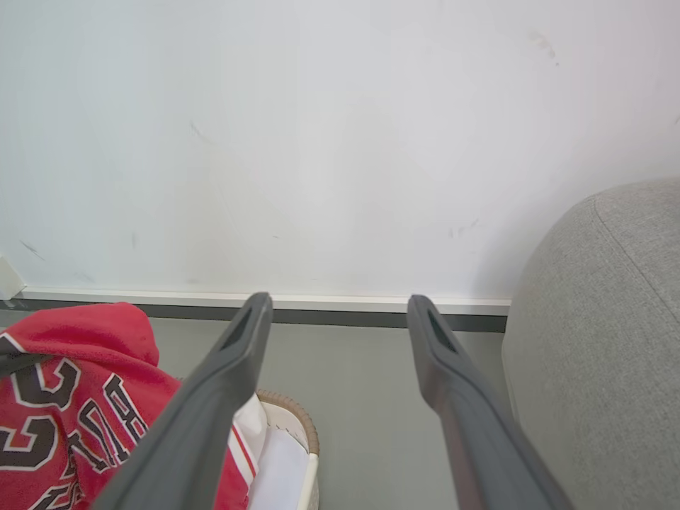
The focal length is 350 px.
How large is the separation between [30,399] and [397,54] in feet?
1.513

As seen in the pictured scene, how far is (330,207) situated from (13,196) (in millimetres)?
594

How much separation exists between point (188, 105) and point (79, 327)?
0.334 meters

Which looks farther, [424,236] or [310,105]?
[424,236]

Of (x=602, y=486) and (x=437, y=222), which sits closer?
(x=602, y=486)

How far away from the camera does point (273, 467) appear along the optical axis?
0.361m

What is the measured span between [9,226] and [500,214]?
2.954ft

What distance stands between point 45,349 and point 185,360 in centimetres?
42.6

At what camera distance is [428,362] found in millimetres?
82

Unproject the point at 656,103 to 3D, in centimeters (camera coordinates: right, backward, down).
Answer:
(34.7, -36.9, -16.7)

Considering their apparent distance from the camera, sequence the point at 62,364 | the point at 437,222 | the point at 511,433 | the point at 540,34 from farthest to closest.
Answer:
the point at 437,222
the point at 540,34
the point at 62,364
the point at 511,433

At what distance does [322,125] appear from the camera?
0.455 m

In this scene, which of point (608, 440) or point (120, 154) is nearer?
point (608, 440)

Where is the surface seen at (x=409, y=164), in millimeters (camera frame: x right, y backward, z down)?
(91, -463, -119)

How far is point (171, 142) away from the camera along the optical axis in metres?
0.508

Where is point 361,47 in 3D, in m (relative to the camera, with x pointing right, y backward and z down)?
(0.024, -0.399, -0.231)

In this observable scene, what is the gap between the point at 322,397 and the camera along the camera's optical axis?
1.752 feet

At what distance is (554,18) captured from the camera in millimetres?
349

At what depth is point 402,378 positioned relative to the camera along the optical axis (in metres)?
0.544

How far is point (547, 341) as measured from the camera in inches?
11.12

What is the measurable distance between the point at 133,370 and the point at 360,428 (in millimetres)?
332

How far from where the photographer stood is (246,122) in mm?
471

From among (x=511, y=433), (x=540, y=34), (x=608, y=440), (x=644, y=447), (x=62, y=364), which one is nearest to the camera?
(x=511, y=433)
